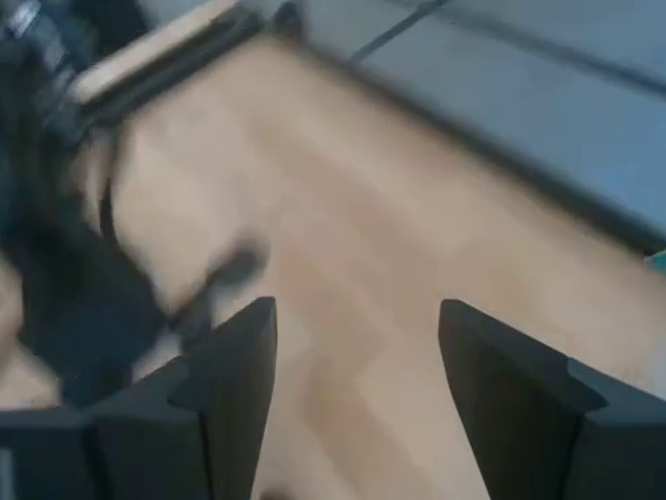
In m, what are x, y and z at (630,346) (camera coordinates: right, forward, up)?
(0.215, 0.330, -0.070)

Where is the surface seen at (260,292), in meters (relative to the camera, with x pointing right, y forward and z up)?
(-0.069, 0.432, -0.040)

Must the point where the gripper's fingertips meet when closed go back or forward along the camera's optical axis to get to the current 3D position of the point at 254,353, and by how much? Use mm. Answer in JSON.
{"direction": "back", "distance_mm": 23}

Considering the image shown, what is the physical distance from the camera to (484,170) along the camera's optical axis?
1.488 ft

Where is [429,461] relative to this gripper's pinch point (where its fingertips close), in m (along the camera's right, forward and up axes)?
(0.060, 0.209, -0.130)

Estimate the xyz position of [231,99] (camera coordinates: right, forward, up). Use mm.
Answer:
(-143, 632, 211)

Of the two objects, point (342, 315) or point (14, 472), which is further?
point (342, 315)

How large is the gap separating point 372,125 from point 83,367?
0.405 metres

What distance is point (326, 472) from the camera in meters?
0.328

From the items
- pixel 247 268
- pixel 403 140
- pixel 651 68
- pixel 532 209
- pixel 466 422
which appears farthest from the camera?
pixel 651 68

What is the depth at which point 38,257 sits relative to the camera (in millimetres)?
214

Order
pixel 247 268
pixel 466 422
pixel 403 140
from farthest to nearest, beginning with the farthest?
pixel 403 140
pixel 247 268
pixel 466 422

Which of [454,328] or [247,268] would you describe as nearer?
[454,328]

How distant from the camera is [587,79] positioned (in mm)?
1670

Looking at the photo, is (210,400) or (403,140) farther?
(403,140)

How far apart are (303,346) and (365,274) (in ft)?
0.283

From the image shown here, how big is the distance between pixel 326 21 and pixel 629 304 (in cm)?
233.3

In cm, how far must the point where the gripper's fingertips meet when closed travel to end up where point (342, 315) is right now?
29.2

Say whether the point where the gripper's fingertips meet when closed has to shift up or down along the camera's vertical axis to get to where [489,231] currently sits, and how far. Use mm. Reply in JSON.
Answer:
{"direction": "up", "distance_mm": 35}

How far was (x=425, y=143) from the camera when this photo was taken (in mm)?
493

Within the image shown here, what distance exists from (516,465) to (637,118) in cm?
180.0

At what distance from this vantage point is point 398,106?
523mm

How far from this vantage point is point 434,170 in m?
0.469

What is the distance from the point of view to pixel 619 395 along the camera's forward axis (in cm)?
6.4

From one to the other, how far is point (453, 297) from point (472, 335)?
0.307 m

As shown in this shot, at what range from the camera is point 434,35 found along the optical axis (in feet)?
6.717

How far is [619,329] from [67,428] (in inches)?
15.17
